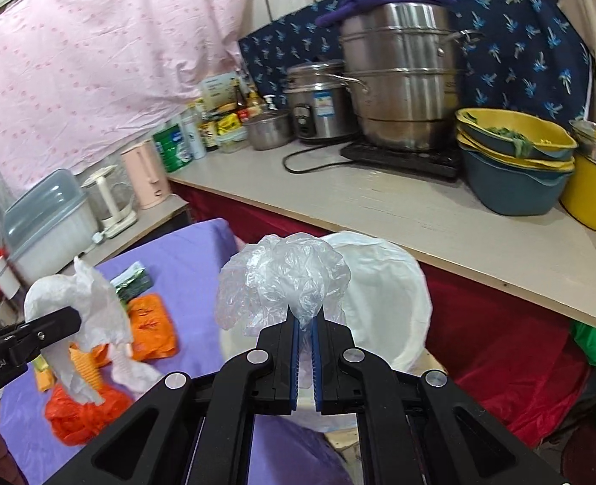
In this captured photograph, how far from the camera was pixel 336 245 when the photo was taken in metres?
0.380

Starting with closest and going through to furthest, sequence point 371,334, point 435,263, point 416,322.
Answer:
point 416,322 → point 435,263 → point 371,334

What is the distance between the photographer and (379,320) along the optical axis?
405 millimetres

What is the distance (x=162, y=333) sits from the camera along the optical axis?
1.083ft

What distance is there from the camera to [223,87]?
3.637 feet

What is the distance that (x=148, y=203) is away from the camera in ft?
2.889

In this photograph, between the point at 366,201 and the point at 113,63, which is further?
the point at 113,63

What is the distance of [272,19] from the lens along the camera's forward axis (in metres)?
0.935

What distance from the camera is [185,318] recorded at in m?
0.370

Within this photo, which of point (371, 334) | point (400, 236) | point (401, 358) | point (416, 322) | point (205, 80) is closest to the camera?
point (401, 358)

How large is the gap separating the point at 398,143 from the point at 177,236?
1.762 ft

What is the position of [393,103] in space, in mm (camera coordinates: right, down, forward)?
(182, -265, 432)

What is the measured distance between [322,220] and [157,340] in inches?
12.57

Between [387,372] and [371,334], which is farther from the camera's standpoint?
[371,334]

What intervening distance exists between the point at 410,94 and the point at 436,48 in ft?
0.361

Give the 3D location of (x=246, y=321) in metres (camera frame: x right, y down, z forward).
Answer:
(-0.027, 0.042, 0.133)

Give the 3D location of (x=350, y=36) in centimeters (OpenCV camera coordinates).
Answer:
(10.1, -40.8, 40.0)

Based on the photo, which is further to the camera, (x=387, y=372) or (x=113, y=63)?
(x=113, y=63)

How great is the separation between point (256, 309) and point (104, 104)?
114.0 centimetres

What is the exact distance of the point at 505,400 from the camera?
1.200 feet

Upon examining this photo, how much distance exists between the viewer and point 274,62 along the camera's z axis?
1.010 m

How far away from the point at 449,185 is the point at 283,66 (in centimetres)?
94.5

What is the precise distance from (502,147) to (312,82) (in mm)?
577
